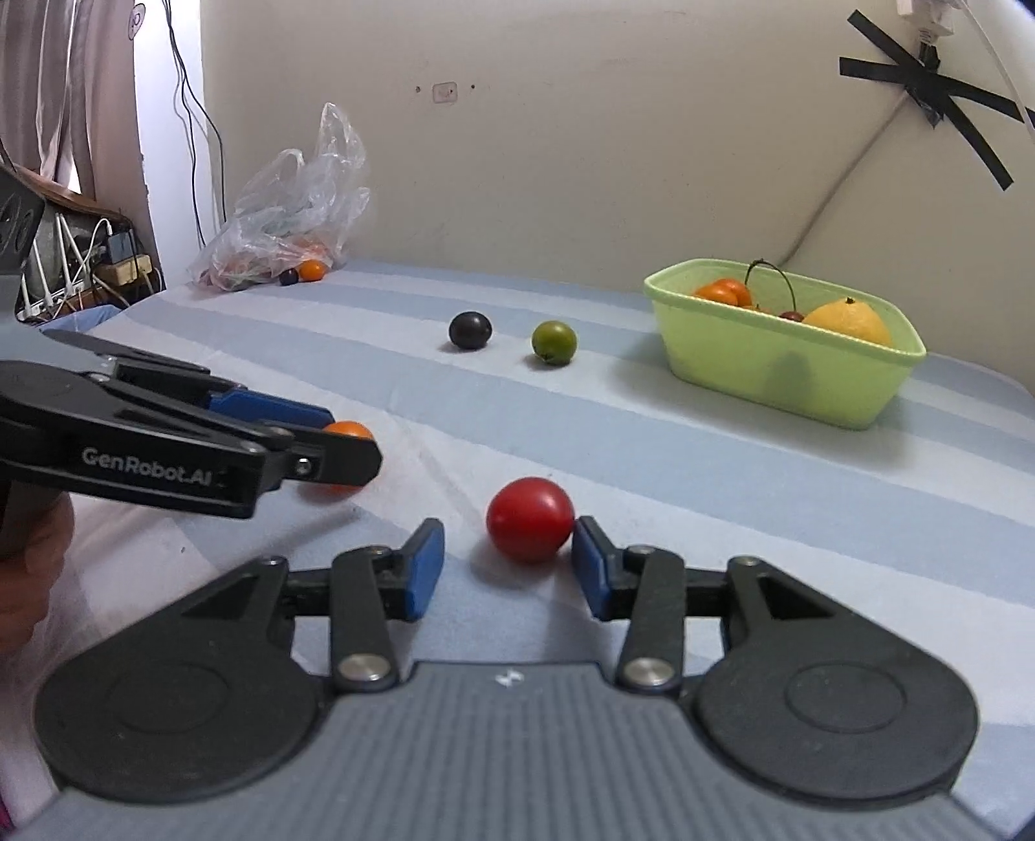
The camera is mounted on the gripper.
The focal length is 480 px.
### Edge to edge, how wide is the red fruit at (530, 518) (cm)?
2.4 cm

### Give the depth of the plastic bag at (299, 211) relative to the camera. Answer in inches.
20.6 in

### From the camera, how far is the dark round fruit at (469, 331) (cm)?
30.5 cm

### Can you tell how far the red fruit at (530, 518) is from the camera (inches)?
5.3 in

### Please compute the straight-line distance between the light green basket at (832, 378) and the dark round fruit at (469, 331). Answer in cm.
21.7 cm

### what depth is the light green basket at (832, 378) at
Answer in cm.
20.1 cm

